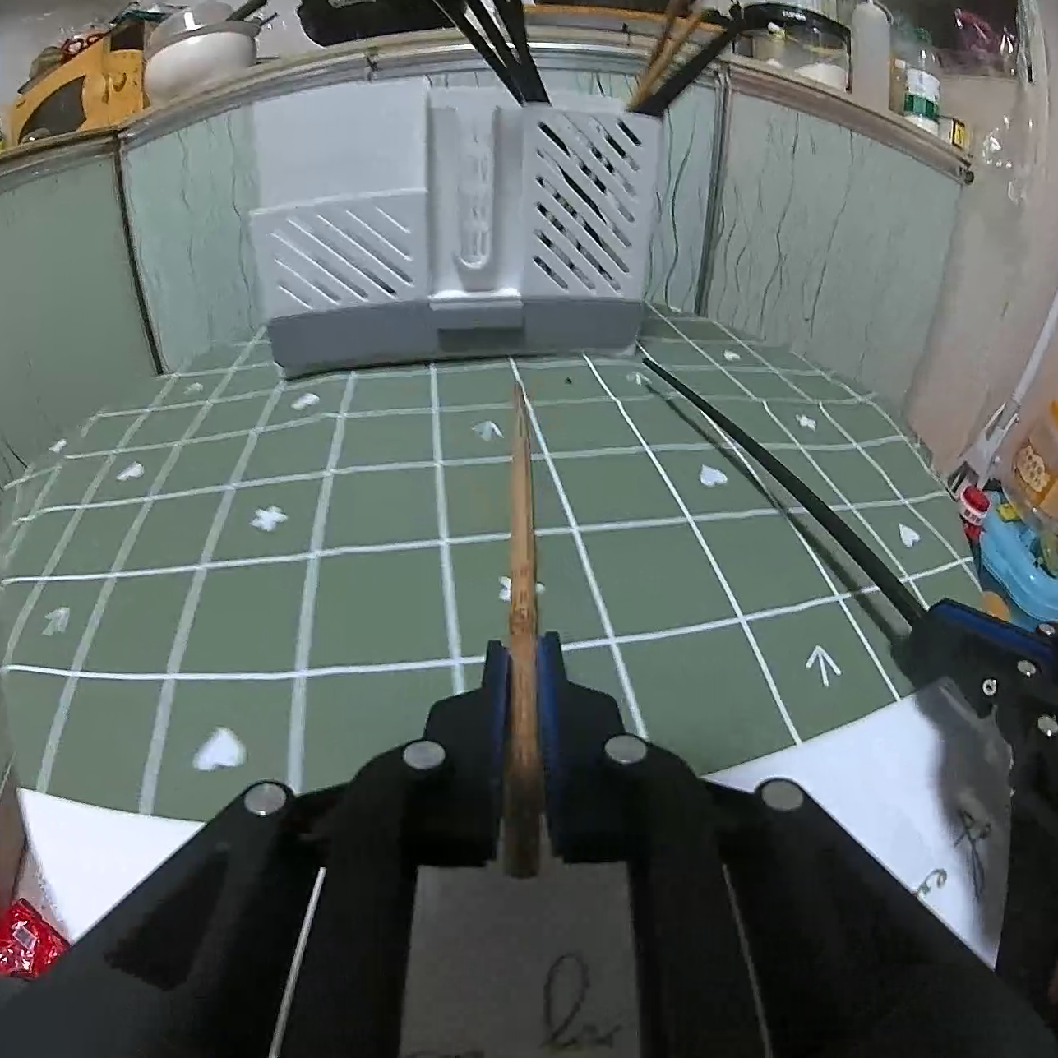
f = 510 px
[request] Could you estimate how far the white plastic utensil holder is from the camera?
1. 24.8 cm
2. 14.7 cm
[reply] 1
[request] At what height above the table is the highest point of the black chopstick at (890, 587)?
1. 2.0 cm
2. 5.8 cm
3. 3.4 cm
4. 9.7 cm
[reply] 1
